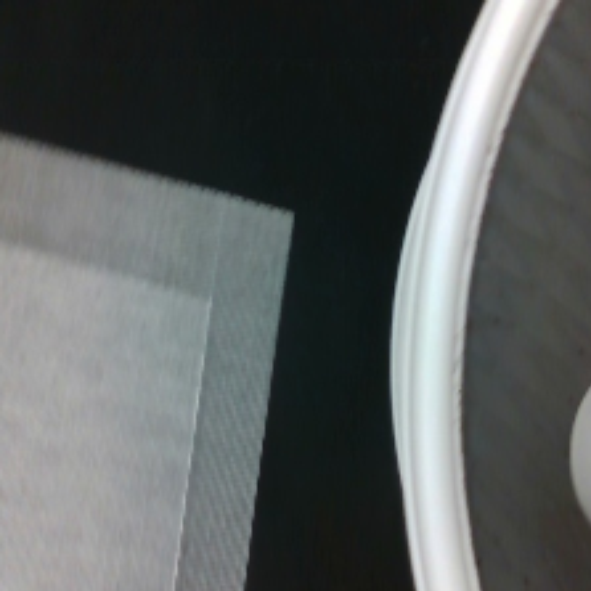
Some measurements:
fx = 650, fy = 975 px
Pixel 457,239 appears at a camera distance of 20.1 centimetres.
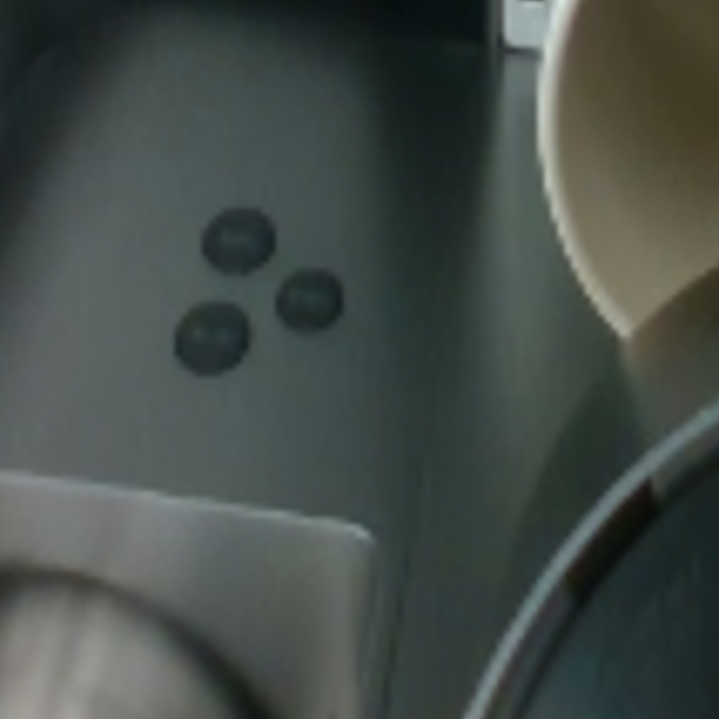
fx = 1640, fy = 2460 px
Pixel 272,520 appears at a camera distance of 33.4 centimetres.
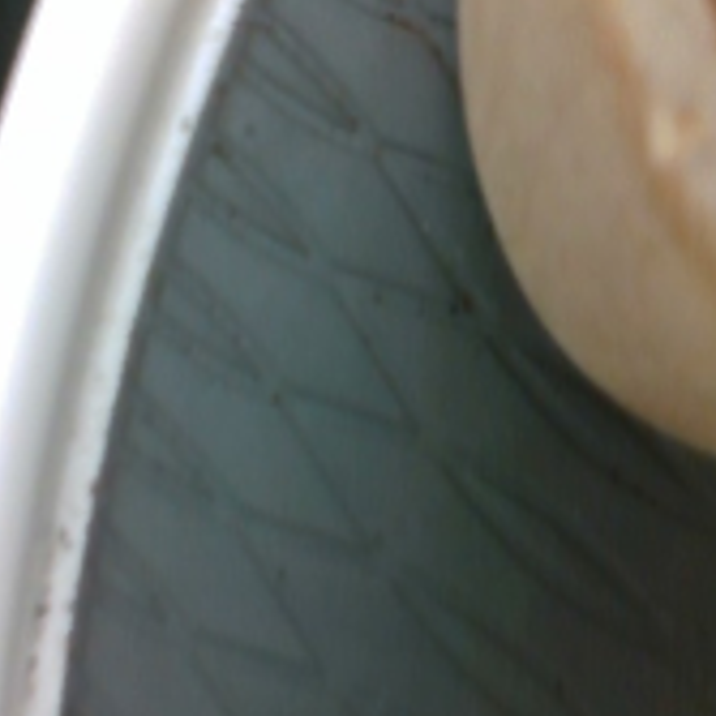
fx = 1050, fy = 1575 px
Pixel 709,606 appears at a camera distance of 11.3 centimetres.
